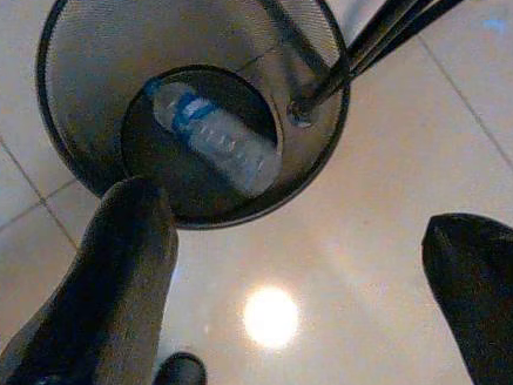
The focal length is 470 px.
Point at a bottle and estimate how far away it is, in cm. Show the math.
Position in the image: (242, 154)
Edges: (194, 151), (227, 112)
Apparent span = sqrt((227 - 194)**2 + (151 - 112)**2) = 51 px
Physical span ~ 6.0 cm
Distance = focal length * physical span / apparent span = 470 * 6.0 / 51 = 55.3 cm
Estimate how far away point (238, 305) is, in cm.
61.6
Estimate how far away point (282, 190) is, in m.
0.450
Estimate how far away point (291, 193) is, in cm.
41.6
